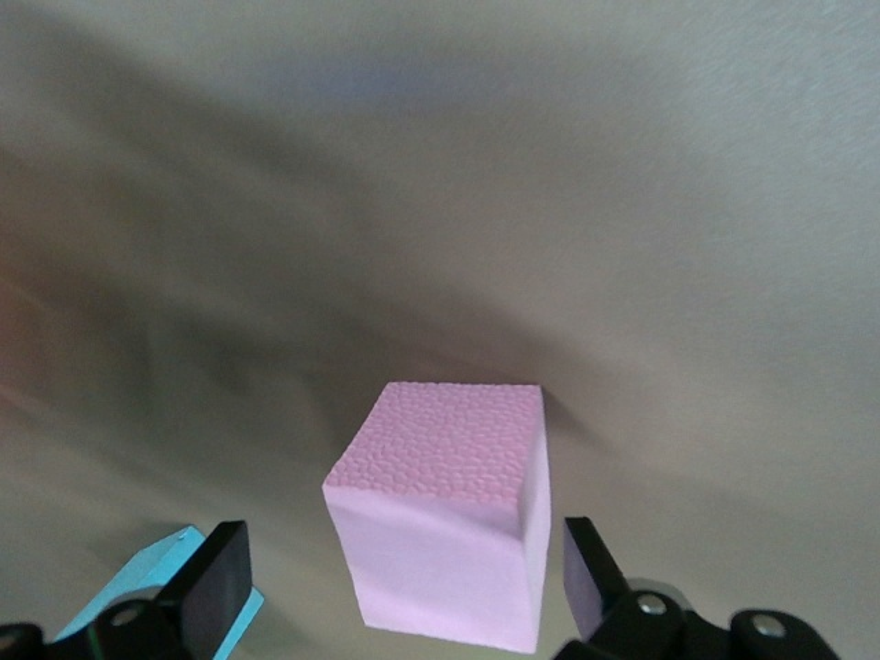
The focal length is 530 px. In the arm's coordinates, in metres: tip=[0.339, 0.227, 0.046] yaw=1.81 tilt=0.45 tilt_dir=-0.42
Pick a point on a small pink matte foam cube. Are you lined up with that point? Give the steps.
Small pink matte foam cube: pixel (447, 517)
Going straight down, the gripper lands at: (408, 525)
Gap right in the image ≈ 0.015 m
Gap up in the image ≈ 0.017 m
Image right, in the arm's axes = (cos(yaw), sin(yaw)) = (cos(1.81), sin(1.81)) = (-0.237, 0.972)
Image up, in the arm's axes = (-sin(yaw), cos(yaw)) = (-0.972, -0.237)
Move = gap right · image right + gap up · image up = 0.015 · (-0.237, 0.972) + 0.017 · (-0.972, -0.237) = (-0.020, 0.011) m
New position = tip + move = (0.339, 0.227) + (-0.020, 0.011) = (0.319, 0.238) m
Length of the move = √((-0.020)² + 0.011²) = 0.023 m
Lined up (within 0.02 m)? 0.023 ≥ 0.02, so no
